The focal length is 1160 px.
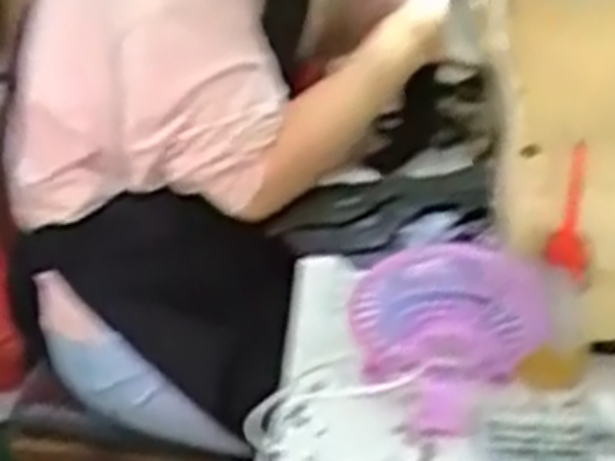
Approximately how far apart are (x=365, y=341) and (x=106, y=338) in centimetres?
52.9

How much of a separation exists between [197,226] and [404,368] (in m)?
0.415

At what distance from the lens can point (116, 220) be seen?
118.3 centimetres

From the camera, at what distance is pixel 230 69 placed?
1.085 metres

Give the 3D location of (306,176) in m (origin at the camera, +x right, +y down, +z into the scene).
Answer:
(-0.001, -0.052, 1.126)

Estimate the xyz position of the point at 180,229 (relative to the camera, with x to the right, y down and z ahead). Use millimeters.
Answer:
(-124, 0, 1161)

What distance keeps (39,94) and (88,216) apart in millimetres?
135

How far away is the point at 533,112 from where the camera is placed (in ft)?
2.550

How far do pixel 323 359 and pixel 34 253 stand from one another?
498 mm

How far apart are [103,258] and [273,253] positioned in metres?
0.176

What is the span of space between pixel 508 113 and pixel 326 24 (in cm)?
67.2

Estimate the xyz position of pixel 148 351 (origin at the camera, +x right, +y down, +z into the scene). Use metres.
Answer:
(-0.177, 0.136, 1.311)

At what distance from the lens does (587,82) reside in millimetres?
766

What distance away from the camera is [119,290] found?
1233mm

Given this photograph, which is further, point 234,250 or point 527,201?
point 234,250

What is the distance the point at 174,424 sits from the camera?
1.233m

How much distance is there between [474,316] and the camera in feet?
2.398

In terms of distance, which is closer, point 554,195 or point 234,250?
point 554,195

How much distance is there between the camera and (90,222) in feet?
3.937

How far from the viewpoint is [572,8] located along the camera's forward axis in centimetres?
72.5
